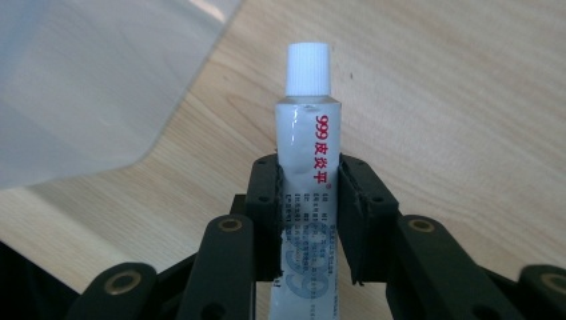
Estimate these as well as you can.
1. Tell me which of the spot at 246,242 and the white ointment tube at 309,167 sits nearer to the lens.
The spot at 246,242.
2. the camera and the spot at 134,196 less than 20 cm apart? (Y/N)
Y.
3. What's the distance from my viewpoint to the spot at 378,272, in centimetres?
Roughly 7.7 cm.
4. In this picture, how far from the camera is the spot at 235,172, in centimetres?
Roughly 14.8 cm.
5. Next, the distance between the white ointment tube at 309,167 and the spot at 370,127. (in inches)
Roughly 2.4 in.
